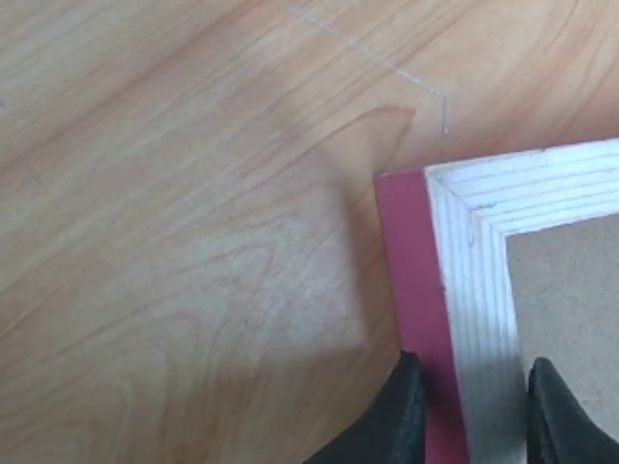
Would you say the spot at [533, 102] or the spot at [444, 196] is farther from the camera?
The spot at [533, 102]
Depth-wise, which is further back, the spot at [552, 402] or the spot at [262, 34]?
The spot at [262, 34]
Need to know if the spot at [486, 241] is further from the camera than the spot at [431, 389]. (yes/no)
Yes
